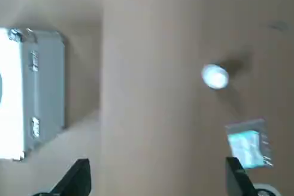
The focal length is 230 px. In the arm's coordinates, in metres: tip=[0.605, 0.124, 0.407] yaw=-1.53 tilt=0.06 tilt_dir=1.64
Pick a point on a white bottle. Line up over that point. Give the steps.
White bottle: pixel (215, 77)
Spot straight below the gripper: (180, 82)
Gap right in the picture ≈ 0.071 m
Gap up in the picture ≈ 0.023 m
Picture right, in the arm's axes = (cos(yaw), sin(yaw)) = (cos(-1.53), sin(-1.53)) = (0.041, -0.999)
Picture up, in the arm's axes = (-sin(yaw), cos(yaw)) = (0.999, 0.041)
Move = gap right × picture right + gap up × picture up = 0.071 × (0.041, -0.999) + 0.023 × (0.999, 0.041) = (0.026, -0.070) m
Target = tip + move = (0.605, 0.124) + (0.026, -0.070) = (0.631, 0.054) m
Distance to move = √(0.026² + (-0.070)²) = 0.075 m
Lined up to begin with (within 0.02 m)? 0.075 ≥ 0.02, so no
